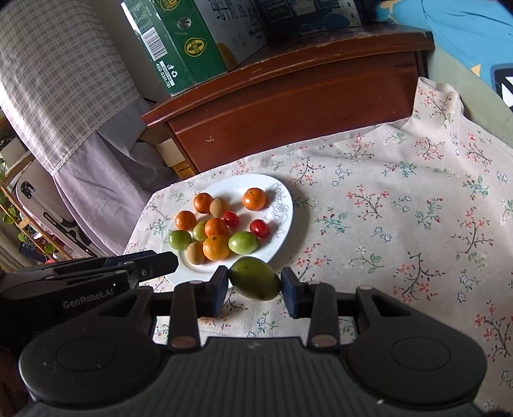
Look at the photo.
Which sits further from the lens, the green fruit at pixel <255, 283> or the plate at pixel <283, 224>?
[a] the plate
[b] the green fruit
[a]

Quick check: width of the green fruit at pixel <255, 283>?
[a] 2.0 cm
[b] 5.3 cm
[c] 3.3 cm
[c]

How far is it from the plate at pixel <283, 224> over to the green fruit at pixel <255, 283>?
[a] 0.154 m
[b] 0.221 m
[a]

